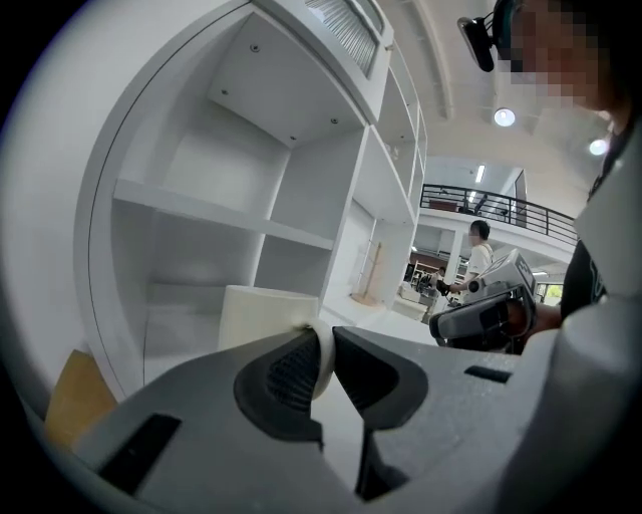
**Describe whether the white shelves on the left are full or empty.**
Empty

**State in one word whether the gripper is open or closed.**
Closed

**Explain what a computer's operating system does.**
It manages the computer's hardware and lets other programs run on it.

**Looking at this photo, is the spot at pixel x=312, y=140 or the cream cup near x=263, y=313 farther from where the picture was taken?**
the spot at pixel x=312, y=140

**Of the two, the spot at pixel x=447, y=210 and the spot at pixel x=429, y=335, which is closest to the camera?**
the spot at pixel x=429, y=335

**From this vantage point, how far off is the spot at pixel x=305, y=190?**
30.3 centimetres

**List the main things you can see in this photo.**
Gripper, cup, white shelves, two people, railing, ceiling lights

**Of the spot at pixel x=223, y=143 and the spot at pixel x=249, y=249, which one is farther from the camera?**
the spot at pixel x=249, y=249

